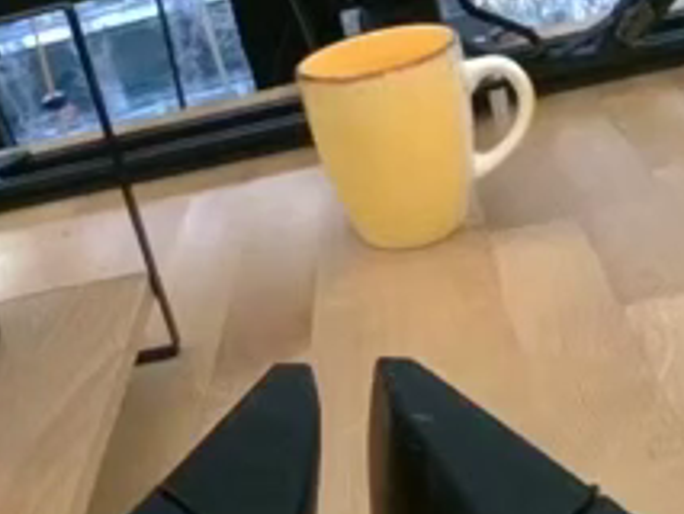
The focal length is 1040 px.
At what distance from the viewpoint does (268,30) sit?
1.063 metres

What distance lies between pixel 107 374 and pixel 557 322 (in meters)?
0.191

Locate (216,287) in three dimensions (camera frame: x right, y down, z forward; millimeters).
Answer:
(-69, 16, 561)

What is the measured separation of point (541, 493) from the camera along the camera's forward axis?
0.250 feet

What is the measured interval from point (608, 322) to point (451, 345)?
0.066 metres

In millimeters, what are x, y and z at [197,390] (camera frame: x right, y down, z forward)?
(-66, 60, 468)

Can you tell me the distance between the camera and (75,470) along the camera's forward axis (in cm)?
35.0

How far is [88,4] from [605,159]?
0.683 m

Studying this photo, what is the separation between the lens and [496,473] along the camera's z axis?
0.260 feet

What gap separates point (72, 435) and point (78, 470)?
2.6cm

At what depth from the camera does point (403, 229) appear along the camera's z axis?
551 millimetres

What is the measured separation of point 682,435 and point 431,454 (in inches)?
12.19

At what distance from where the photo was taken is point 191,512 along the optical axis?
2.75 inches

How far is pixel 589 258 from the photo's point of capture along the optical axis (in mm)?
502

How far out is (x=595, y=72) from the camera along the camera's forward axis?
0.734 meters

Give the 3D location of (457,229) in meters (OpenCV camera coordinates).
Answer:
(0.060, -0.015, 0.563)

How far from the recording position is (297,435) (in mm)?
86
